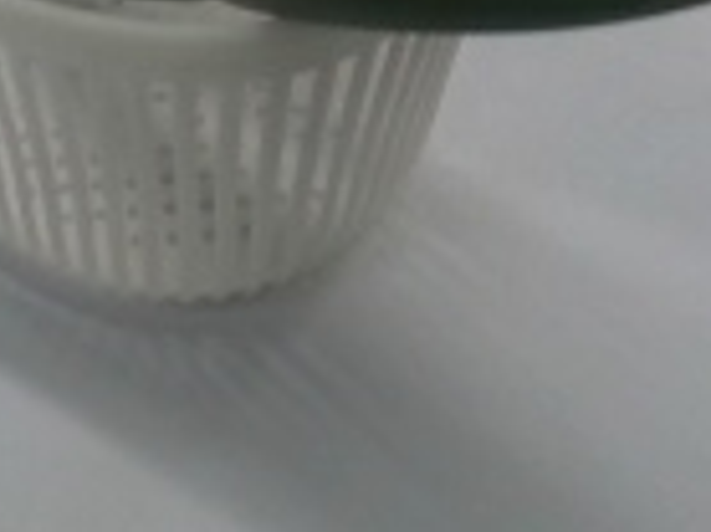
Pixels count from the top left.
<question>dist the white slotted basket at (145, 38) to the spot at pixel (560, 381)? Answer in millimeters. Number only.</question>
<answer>123</answer>
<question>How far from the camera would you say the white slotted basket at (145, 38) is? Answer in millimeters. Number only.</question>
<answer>162</answer>
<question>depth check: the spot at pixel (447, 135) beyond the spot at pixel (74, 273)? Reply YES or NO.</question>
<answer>YES</answer>
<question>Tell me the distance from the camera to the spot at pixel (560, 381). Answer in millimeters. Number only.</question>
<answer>244</answer>
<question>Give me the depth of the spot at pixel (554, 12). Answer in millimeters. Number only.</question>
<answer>123</answer>
